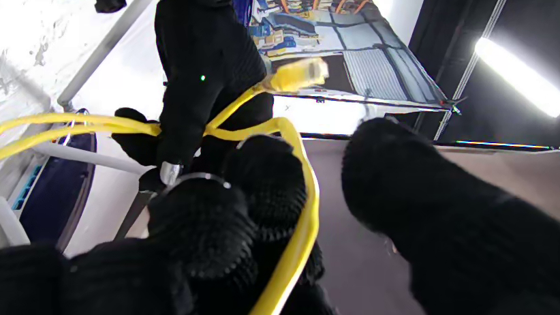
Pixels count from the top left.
- camera distance: the spot at (x=36, y=292) less than the spot at (x=35, y=148)? Answer yes or no.
- yes
- dist the spot at (x=494, y=12) to the spot at (x=114, y=97)? A rough figure will do.
- Best guess: 151 inches.
- Which lies at a shorter distance from the camera: the spot at (x=114, y=97) or the spot at (x=266, y=205)?
- The spot at (x=266, y=205) is in front.
- Between the spot at (x=137, y=18) and the spot at (x=36, y=292), what's the distance? A rough figure will do.
- ~25 inches
- What distance is there between the spot at (x=475, y=99) and the spot at (x=35, y=148)? A rough figure will do.
- Somewhere around 160 inches.
- What's the camera's distance to the spot at (x=494, y=12)? A rough figure will do.
- Looks like 140 inches.
